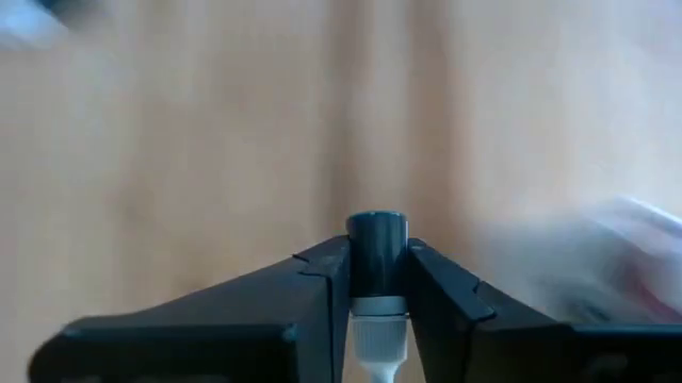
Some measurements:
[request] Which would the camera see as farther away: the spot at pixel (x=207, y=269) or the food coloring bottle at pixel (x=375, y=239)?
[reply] The spot at pixel (x=207, y=269) sits farther back.
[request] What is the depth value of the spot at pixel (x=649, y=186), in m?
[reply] It's 0.235 m away.
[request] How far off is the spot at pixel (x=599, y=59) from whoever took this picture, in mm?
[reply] Roughly 245 mm.
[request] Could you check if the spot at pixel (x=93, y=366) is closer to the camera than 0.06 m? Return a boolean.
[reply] true
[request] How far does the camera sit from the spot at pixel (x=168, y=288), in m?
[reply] Close to 0.160 m.
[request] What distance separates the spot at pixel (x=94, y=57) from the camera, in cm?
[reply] It's about 17.1 cm away.
